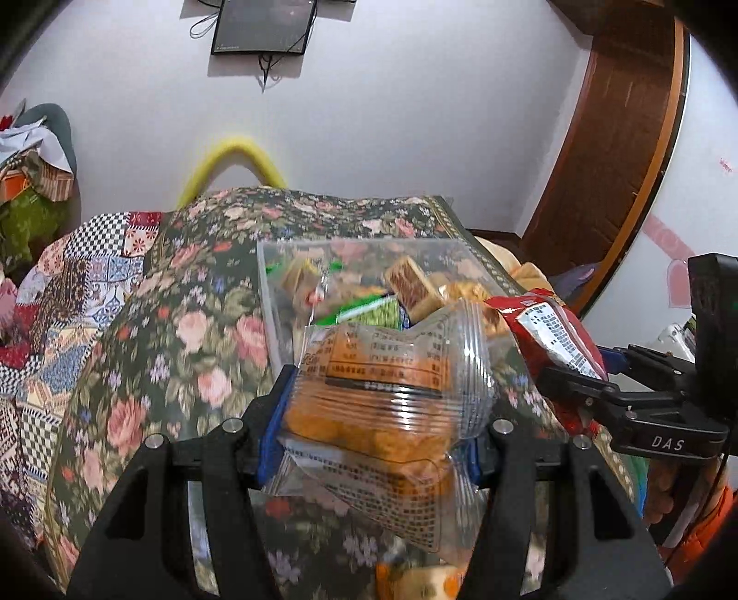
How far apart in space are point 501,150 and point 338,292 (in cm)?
185.9

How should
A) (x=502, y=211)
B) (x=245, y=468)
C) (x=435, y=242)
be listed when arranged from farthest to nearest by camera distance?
1. (x=502, y=211)
2. (x=435, y=242)
3. (x=245, y=468)

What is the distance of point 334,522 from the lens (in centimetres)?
16.1

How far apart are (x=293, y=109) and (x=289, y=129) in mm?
98

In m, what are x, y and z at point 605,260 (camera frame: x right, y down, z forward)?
(1.065, -0.174, 0.950)

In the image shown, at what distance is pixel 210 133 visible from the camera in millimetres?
943

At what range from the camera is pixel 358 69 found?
97.9 cm

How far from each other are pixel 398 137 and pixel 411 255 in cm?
123.9

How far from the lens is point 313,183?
1.326m

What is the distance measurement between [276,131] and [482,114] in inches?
45.67

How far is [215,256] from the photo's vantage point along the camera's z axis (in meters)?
0.334

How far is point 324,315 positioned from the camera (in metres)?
0.225

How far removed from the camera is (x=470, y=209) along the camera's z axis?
183.3cm

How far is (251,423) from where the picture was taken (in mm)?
79

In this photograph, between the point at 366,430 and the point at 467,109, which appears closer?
the point at 366,430

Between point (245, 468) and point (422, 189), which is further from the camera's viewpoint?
point (422, 189)

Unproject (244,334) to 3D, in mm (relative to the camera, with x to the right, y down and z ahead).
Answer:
(-127, 37, 266)

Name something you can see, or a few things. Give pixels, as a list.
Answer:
- clear cracker pack [382, 406]
